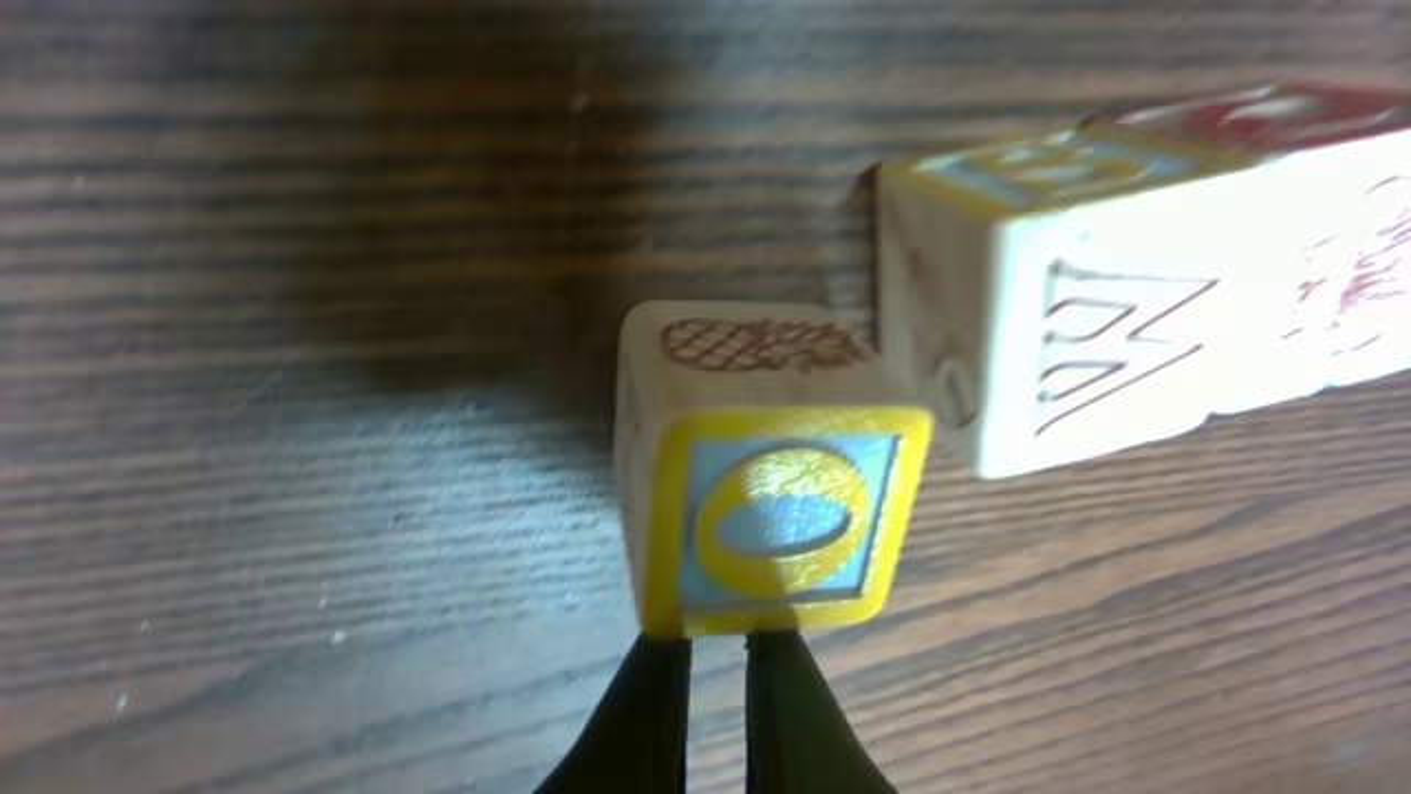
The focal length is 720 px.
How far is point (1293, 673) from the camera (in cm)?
17.0
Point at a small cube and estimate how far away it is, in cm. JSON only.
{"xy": [1070, 241], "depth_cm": 7.0}
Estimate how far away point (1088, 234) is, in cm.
7.0
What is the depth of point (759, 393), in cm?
7.3
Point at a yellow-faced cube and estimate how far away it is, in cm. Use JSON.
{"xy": [772, 426], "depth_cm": 7.1}
